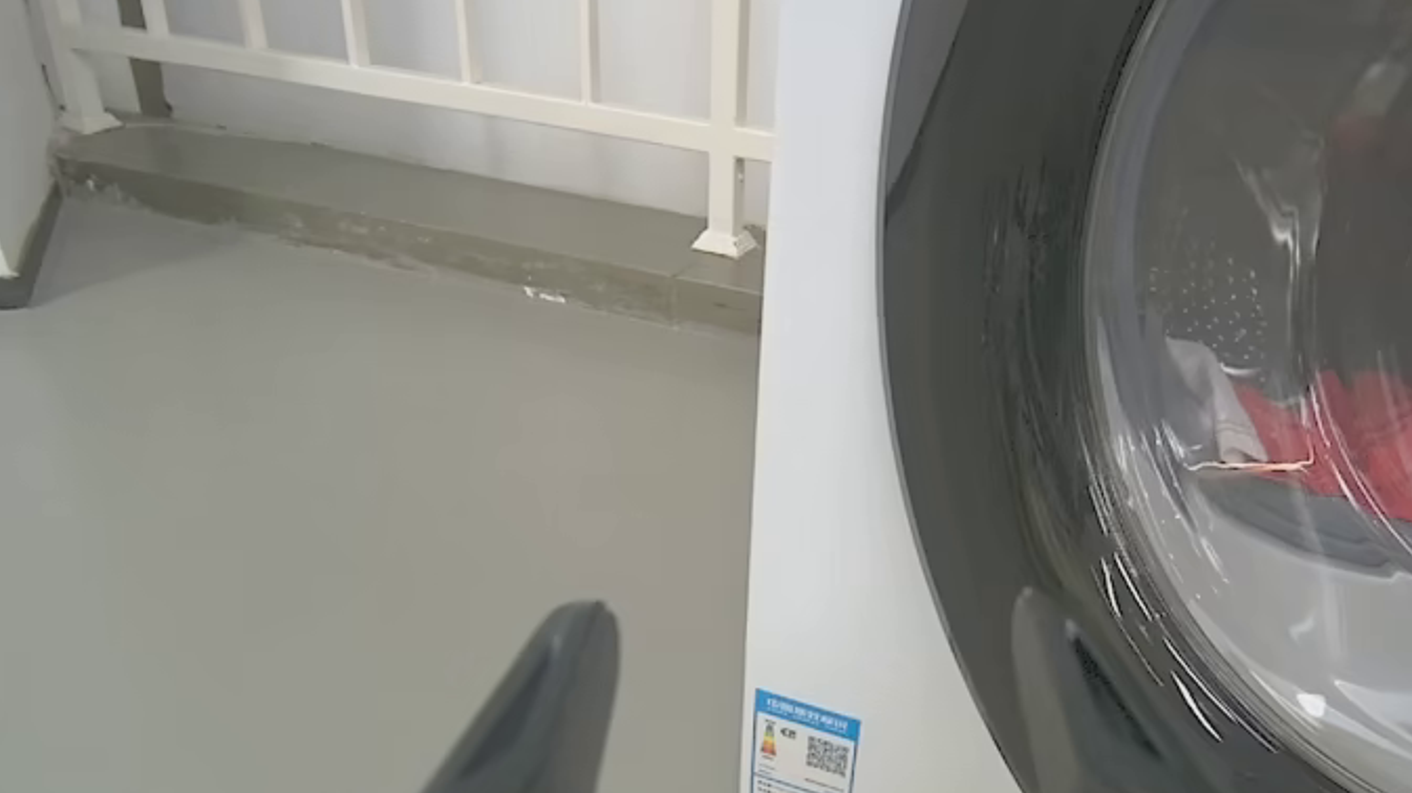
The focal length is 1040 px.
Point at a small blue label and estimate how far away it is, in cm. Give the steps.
Position in the image: (806, 737)
Edges: (749, 759), (853, 773)
Size in the image = √((853 − 749)² + (773 − 759)²) = 105 px
True size ≈ 6.2 cm
Depth = focal length × true size / size in the image = 1040 × 6.2 / 105 = 61.4 cm
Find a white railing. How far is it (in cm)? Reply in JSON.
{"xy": [87, 34], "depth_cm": 127.9}
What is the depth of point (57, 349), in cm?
104.8
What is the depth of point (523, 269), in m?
1.21
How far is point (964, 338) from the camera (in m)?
0.40
